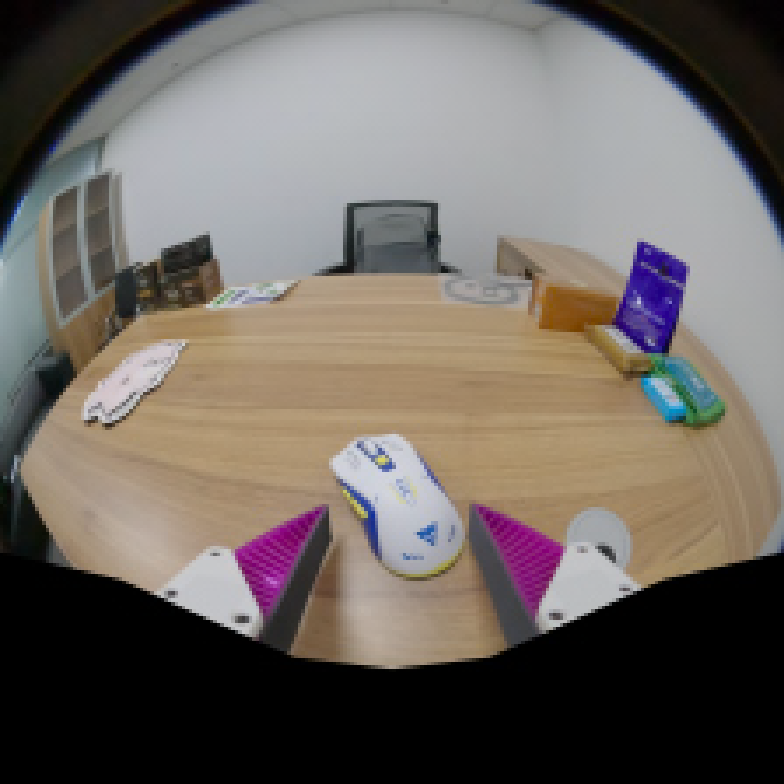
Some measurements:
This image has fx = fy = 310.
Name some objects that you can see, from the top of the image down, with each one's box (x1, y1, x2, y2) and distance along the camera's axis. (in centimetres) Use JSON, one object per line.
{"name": "black office chair", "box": [315, 200, 458, 276], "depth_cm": 113.6}
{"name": "brown cardboard box", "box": [161, 259, 224, 308], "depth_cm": 58.9}
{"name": "brown cardboard box", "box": [528, 273, 620, 332], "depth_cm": 42.1}
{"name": "white computer mouse", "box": [329, 434, 466, 578], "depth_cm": 17.6}

